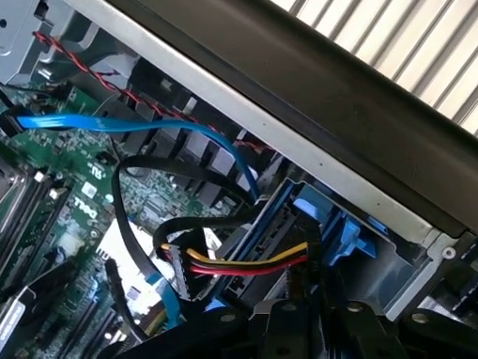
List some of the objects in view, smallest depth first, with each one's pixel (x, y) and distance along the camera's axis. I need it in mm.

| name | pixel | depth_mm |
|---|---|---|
| blue plastic latch | [309, 201] | 162 |
| blue plastic latch | [350, 239] | 180 |
| blue plastic latch | [216, 303] | 183 |
| black cable | [171, 166] | 200 |
| black cable | [115, 287] | 265 |

